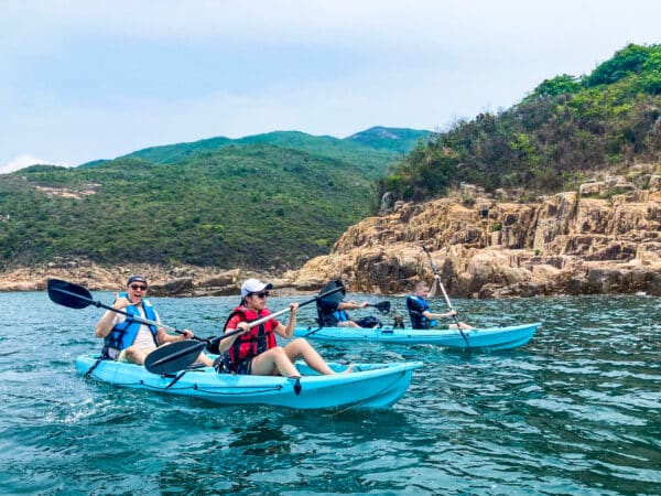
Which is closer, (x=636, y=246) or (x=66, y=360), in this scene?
(x=66, y=360)

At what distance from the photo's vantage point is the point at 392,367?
22.2ft

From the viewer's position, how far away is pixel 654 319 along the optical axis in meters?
14.5

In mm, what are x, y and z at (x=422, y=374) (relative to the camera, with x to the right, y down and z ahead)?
(1419, 1946, 9242)

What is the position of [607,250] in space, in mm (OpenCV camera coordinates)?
(11666, 116, 25219)

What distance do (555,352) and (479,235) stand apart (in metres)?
22.3

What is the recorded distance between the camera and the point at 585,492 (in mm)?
4301

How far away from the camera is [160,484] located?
15.7 ft

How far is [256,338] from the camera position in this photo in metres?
7.39

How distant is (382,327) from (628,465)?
28.9 ft

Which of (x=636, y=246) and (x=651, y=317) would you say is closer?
(x=651, y=317)

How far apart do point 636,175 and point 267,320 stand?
2886 cm

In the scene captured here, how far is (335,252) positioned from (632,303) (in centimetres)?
2401

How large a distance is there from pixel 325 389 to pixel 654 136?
111ft

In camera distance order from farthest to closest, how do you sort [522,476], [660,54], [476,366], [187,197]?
[187,197] > [660,54] > [476,366] > [522,476]

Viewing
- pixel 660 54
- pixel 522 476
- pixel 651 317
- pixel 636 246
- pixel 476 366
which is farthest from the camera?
pixel 660 54

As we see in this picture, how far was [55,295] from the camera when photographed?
8.57 metres

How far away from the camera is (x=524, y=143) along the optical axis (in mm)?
40219

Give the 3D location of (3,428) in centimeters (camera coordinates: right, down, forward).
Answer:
(-357, 197, 655)

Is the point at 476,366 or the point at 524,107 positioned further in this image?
the point at 524,107

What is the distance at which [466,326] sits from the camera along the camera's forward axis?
480 inches

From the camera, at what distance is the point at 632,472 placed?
4.62m

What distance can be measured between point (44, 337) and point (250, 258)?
4297cm
